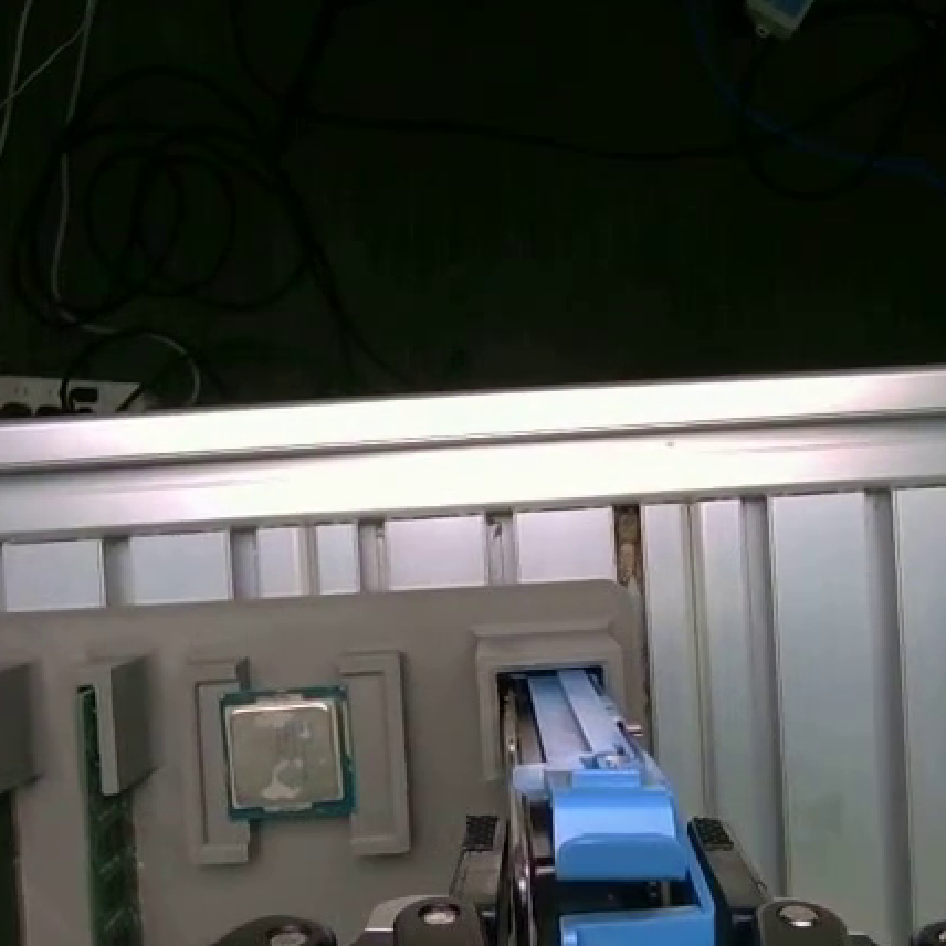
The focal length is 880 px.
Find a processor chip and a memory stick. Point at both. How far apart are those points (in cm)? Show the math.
Processor chip: pixel (290, 752), depth ≈ 25.3 cm
Memory stick: pixel (109, 863), depth ≈ 24.8 cm
Difference in the image plane ≈ 6.0 cm
Depth difference = 25.3 - 24.8 = 0.5 cm
Straight-line distance = sqrt(difference in the image plane^2 + depth difference^2) = sqrt(6.0^2 + 0.5^2) = 6.0 cm
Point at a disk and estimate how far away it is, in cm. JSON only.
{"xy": [606, 916], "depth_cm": 11.6}
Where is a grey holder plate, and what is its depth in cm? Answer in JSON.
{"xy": [162, 639], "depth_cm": 26.2}
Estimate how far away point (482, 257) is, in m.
1.114
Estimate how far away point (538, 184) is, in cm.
111.5
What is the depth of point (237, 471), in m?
0.273
